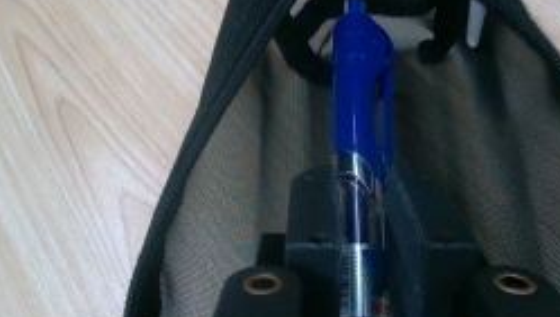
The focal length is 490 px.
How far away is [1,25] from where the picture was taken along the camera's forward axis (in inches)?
9.75

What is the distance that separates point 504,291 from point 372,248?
0.107ft

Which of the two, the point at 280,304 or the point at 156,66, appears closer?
the point at 280,304

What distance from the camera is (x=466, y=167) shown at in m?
0.159

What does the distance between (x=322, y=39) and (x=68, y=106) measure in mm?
115

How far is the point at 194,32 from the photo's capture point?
21.3 cm

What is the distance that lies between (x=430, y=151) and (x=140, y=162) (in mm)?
110

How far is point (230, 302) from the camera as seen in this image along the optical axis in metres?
0.068

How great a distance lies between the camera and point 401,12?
0.164m

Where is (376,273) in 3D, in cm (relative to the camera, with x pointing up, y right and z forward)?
(-2.3, 1.9, 9.5)

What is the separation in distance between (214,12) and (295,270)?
0.533 feet

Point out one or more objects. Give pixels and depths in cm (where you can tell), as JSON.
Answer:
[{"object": "blue pen", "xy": [365, 106], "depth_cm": 12.1}, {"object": "black mesh pencil case", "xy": [536, 142]}]

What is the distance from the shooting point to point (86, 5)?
0.780ft

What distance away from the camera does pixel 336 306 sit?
0.078 m

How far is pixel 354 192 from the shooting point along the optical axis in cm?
10.5

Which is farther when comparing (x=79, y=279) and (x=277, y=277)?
(x=79, y=279)

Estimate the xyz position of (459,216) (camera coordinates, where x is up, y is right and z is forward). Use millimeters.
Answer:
(-10, 31, 81)

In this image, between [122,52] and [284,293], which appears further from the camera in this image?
[122,52]
